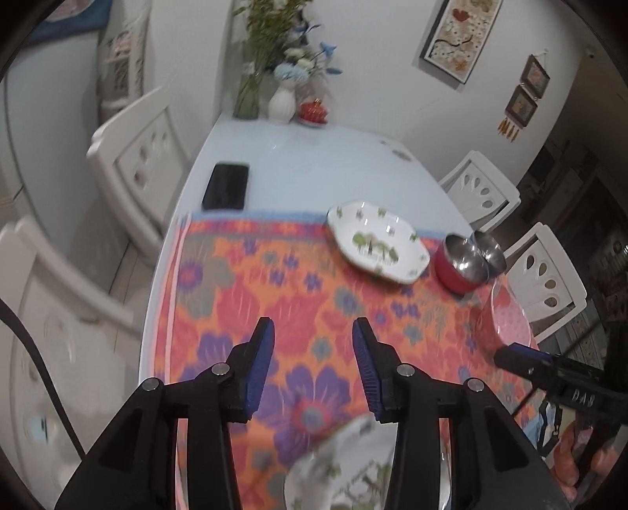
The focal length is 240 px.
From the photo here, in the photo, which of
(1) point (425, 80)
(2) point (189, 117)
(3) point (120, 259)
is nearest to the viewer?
(2) point (189, 117)

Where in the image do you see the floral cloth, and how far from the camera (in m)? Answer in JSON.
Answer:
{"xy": [243, 297], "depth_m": 0.298}

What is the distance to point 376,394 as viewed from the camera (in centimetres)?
6.8

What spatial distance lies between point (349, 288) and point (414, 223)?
0.29 metres

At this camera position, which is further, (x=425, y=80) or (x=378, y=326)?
(x=425, y=80)

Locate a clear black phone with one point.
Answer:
(227, 186)

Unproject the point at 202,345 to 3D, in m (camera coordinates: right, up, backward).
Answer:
(-0.124, -0.095, -0.243)

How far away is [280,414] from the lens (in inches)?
8.66

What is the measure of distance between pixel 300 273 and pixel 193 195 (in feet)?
0.85

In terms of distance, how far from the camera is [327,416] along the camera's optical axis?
22.9 cm

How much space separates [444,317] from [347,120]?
33.24 inches

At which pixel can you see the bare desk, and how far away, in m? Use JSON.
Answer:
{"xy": [306, 165], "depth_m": 0.575}

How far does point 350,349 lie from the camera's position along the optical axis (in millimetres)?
289

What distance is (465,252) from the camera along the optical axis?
1.387 feet

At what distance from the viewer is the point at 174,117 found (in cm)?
55.0

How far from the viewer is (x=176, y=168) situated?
52.6 cm

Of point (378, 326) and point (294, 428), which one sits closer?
point (294, 428)

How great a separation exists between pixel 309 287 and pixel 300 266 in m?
0.04

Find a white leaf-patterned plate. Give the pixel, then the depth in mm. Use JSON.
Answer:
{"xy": [376, 241], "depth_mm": 432}

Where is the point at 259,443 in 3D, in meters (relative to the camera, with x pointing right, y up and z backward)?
(-0.053, -0.187, -0.192)

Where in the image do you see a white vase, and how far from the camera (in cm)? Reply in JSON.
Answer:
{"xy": [282, 102], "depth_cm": 66.6}

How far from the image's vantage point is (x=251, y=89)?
630mm

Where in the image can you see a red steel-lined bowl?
[461,267]
